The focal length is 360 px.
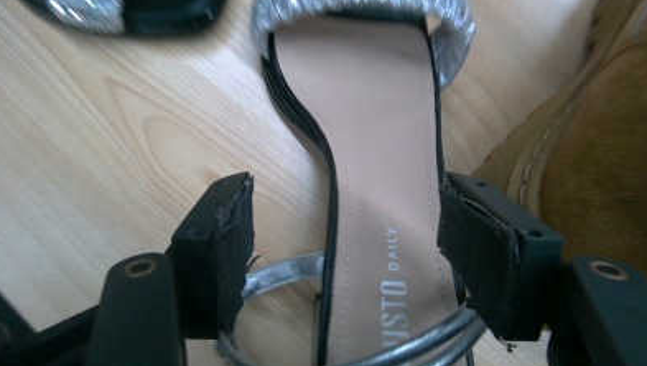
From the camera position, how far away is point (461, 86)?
193mm

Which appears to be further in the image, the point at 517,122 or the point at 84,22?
the point at 517,122

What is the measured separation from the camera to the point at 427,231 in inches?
5.59

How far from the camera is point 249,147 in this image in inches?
6.99

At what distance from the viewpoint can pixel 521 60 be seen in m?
0.199

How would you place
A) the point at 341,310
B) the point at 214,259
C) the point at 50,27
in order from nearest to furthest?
the point at 214,259 < the point at 341,310 < the point at 50,27

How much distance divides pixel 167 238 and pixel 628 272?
0.537ft

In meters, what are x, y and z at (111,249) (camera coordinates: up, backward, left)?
(-0.031, -0.164, 0.099)

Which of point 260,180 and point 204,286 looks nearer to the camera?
point 204,286

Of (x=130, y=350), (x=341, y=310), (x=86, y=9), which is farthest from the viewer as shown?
(x=86, y=9)

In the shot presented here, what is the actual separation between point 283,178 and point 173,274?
11.4 cm

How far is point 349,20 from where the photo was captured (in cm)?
17.8

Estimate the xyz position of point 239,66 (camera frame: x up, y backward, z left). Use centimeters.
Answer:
(6.1, -18.5, 4.4)

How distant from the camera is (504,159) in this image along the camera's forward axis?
15.7 centimetres

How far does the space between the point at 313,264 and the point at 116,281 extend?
0.103 m

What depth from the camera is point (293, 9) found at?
0.496 feet

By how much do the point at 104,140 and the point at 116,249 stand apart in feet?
0.175

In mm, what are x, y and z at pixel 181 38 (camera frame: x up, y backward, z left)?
(76, -185, 74)

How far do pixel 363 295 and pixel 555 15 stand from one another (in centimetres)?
19.7

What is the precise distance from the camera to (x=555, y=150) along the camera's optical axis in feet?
0.442

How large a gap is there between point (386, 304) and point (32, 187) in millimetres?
170

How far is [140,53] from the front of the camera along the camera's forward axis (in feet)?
0.595

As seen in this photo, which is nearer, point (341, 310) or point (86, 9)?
point (341, 310)
